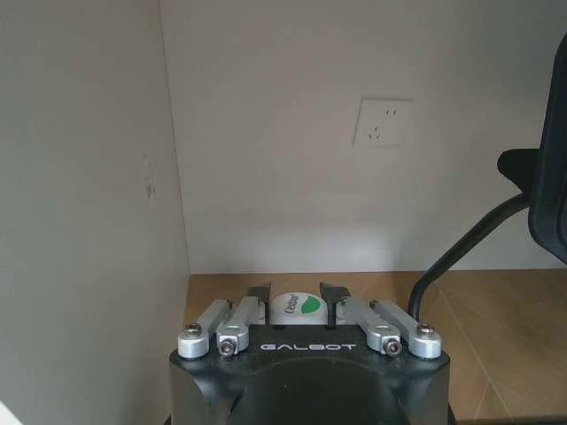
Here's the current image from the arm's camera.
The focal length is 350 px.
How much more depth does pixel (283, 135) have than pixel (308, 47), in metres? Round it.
0.08m
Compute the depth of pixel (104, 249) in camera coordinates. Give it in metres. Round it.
0.28m
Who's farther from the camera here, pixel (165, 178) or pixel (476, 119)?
Pixel (476, 119)
